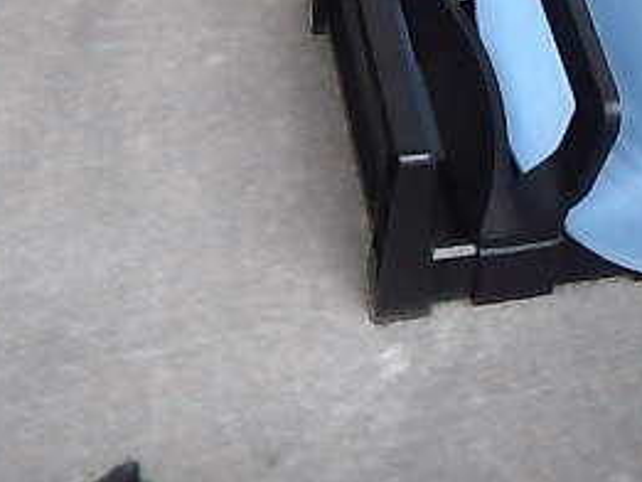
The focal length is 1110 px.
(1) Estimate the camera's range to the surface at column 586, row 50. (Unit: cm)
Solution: 27.2 cm.
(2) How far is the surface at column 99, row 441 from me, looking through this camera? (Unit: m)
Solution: 0.300 m or so.
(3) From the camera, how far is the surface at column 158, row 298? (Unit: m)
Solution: Close to 0.322 m.
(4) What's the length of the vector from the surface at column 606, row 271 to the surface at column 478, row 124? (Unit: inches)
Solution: They're about 2.3 in apart.
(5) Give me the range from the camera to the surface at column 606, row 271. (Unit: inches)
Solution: I'd say 12.8 in.
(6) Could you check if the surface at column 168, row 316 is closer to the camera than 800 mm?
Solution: Yes.
